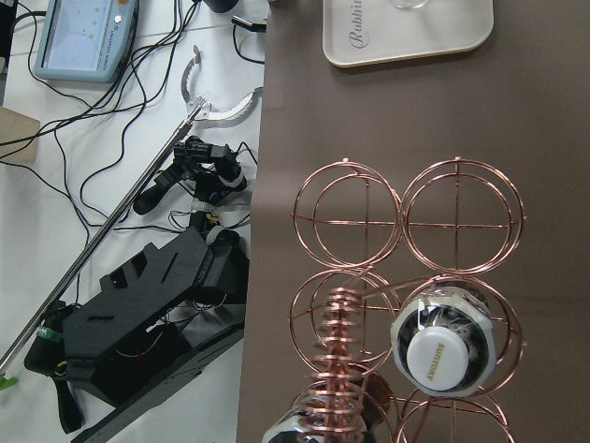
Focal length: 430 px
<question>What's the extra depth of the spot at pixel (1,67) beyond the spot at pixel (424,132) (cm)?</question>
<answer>43.7 cm.</answer>
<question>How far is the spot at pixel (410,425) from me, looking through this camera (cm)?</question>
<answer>Roughly 52.1 cm from the viewpoint.</answer>
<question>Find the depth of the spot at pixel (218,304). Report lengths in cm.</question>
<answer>Estimated at 70.3 cm.</answer>
